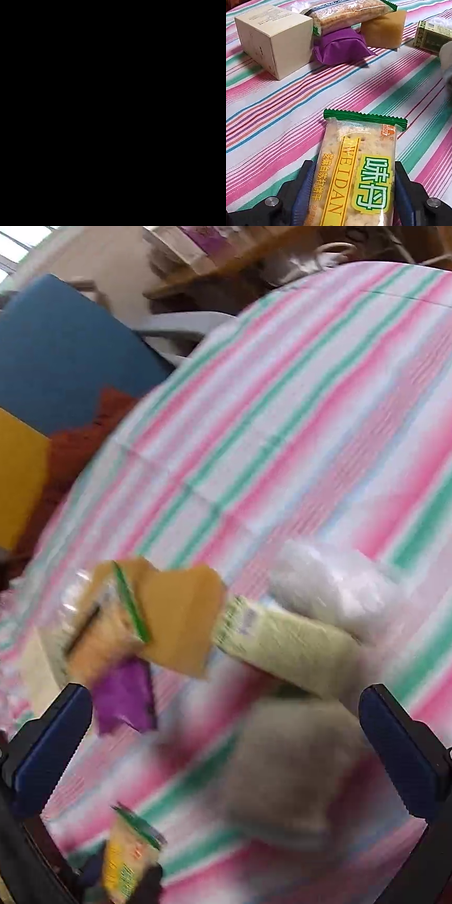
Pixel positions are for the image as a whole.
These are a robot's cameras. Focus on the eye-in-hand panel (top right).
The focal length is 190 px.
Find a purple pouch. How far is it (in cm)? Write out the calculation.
Position in the image: (341, 45)
Edge pixels: (313, 55), (365, 41)
Apparent size = sqrt((365 - 313)^2 + (55 - 41)^2) = 54 px
Actual size ≈ 6.0 cm
Depth = focal length * actual size / apparent size = 190 * 6.0 / 54 = 21.1 cm
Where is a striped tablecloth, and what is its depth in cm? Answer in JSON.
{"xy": [239, 116], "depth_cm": 15.8}
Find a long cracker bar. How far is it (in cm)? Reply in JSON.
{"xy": [350, 12], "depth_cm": 20.6}
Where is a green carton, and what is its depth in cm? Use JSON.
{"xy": [433, 39], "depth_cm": 23.5}
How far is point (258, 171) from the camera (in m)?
0.128
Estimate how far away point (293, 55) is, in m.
0.189
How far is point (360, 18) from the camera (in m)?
0.213
